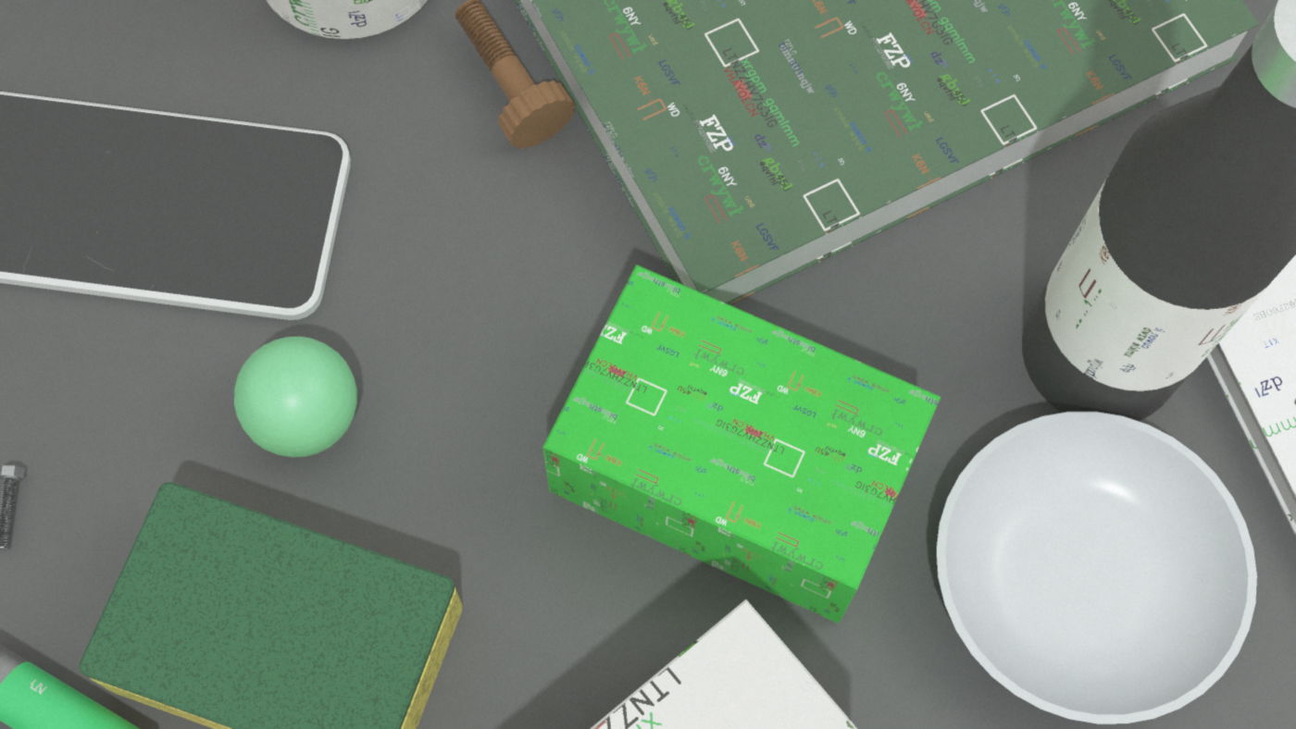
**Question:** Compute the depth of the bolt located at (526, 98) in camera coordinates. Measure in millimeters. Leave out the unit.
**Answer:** 661

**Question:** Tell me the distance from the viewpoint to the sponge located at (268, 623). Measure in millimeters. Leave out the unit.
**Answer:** 584

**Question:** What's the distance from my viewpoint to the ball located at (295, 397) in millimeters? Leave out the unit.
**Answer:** 606

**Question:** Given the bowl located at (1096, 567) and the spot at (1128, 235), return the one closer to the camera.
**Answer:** spot at (1128, 235)

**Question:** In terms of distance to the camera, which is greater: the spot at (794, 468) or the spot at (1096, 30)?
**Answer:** spot at (1096, 30)

